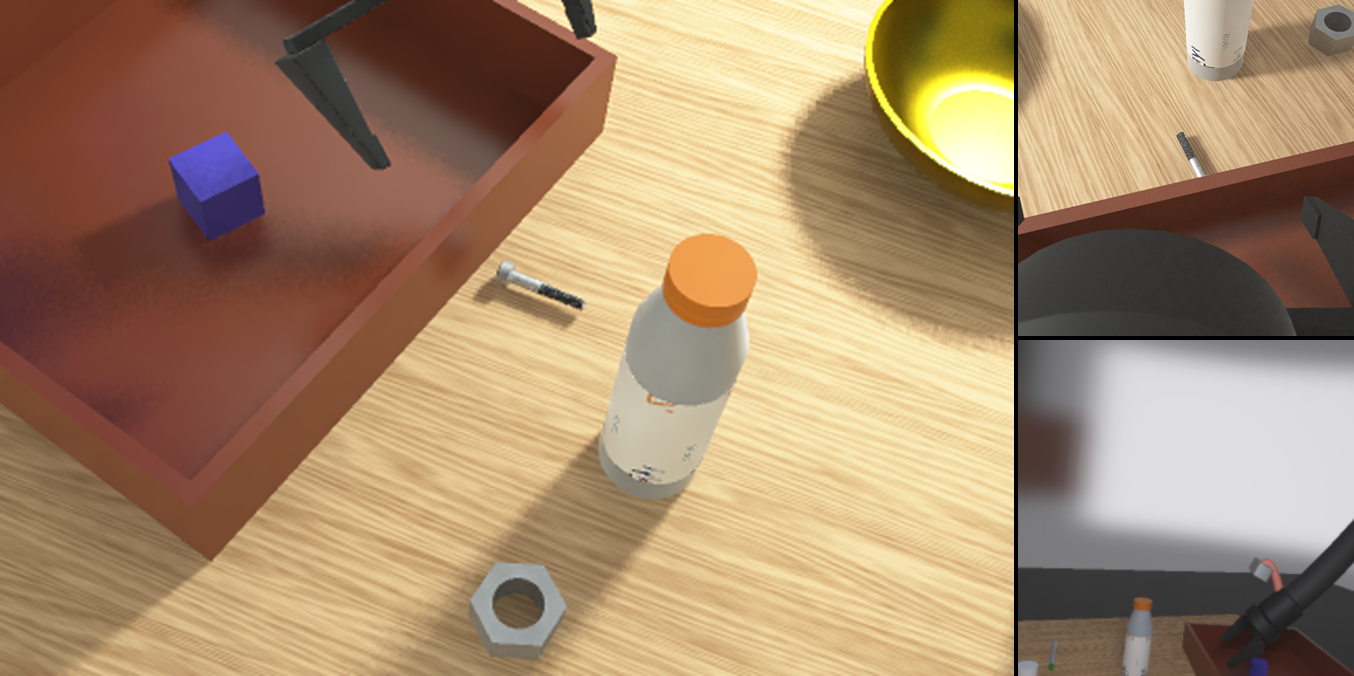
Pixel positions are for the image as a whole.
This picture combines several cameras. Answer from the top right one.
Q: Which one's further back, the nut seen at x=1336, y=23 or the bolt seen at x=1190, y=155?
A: nut
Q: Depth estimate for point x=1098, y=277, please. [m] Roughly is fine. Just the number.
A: 0.04
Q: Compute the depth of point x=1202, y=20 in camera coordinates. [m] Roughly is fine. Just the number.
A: 0.20
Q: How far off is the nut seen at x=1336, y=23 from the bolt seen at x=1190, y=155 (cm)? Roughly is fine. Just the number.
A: 16
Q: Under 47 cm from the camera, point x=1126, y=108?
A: Yes
